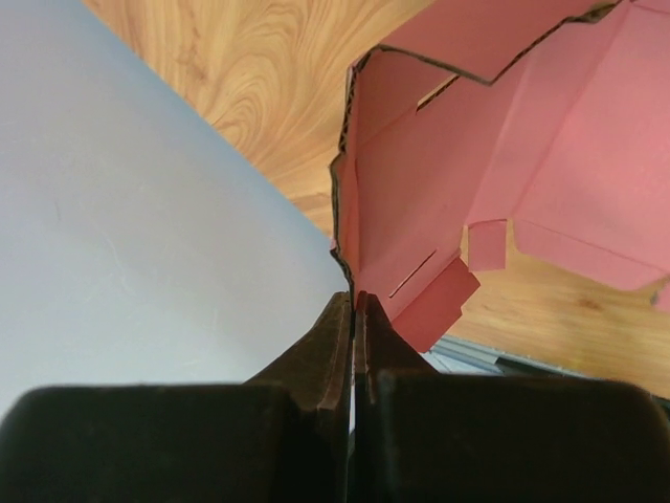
Tell me how far into the scene the spot at pixel 342,46 sits, measured from the camera.
Answer: ~25.5 cm
How far do you reckon the spot at pixel 200,45 is from the spot at pixel 342,46?
Answer: ~18.2 cm
How far is the spot at pixel 527,244 from where the picture was taken?
Answer: ~23.6 cm
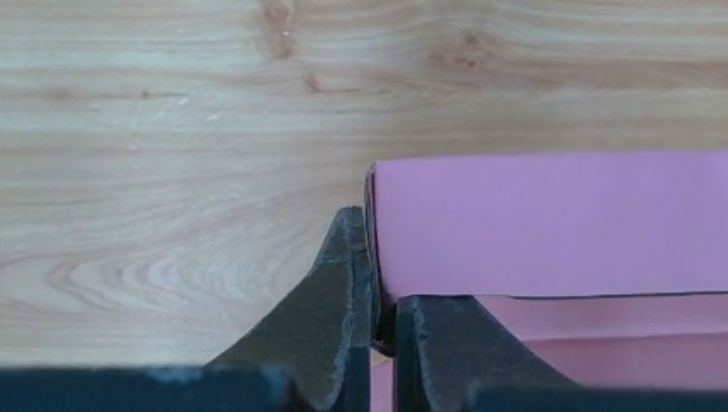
Tell me how far into the scene the spot at pixel 669,205 sits, measured from the camera.
Answer: ~10.3 cm
How far do you reckon the spot at pixel 364,148 is from the spot at pixel 264,280?
Answer: ~7.6 cm
How far is the spot at pixel 240,55 from where the picture was taken?
Answer: ~34.0 cm
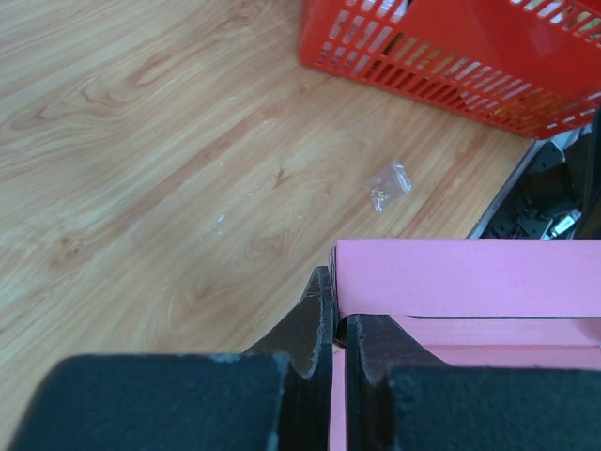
Tell me how far into the scene the spot at pixel 502,32 sits, measured from the camera.
Answer: ~35.4 cm
How far do you reckon the spot at pixel 5,130 is from the spot at pixel 541,42?
Answer: ~47.5 cm
How far is the spot at pixel 299,249 from where the picture was taken?
Answer: ~41.1 cm
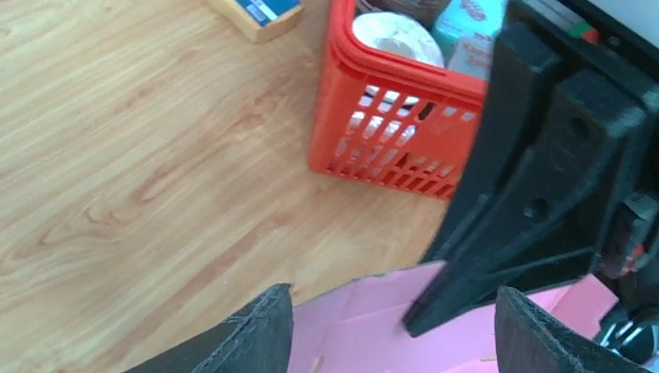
Tell me how far into the scene the spot at pixel 611,345 sits, measured from the camera.
Answer: ~57.2 cm
How far do you reckon the spot at pixel 555,0 is from the spot at pixel 611,345?
Answer: ~54.5 cm
How far is the spot at pixel 536,152 from where the picture was taken?
Answer: ~15.8 cm
